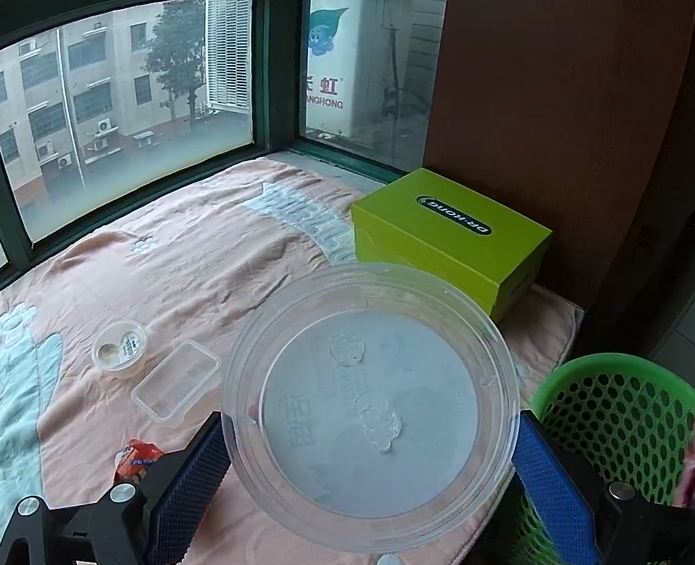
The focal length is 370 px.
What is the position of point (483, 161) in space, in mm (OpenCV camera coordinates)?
(175, -161, 452)

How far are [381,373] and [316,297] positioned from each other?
0.109 feet

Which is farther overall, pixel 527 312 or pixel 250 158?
pixel 250 158

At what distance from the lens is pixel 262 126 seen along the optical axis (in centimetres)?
80.9

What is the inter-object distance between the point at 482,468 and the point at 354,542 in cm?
4.6

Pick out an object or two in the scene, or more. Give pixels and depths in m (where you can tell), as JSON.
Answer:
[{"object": "pink blanket", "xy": [67, 290], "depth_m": 0.449}, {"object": "clear round plastic lid", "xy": [370, 406]}]

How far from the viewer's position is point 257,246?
1.710ft

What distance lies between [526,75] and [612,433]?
0.456 m

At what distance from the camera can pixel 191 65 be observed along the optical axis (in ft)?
2.046

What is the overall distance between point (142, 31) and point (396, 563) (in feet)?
2.765

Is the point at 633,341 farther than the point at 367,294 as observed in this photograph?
Yes

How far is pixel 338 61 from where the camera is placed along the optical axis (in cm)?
92.0

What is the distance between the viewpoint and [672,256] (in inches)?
22.16

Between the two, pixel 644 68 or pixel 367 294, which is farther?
pixel 644 68

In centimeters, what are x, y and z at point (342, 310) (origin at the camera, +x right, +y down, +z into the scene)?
(-0.2, 0.9, 12.5)

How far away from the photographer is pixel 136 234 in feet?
1.828

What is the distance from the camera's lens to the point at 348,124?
101.8 centimetres

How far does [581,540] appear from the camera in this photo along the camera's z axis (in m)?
0.053
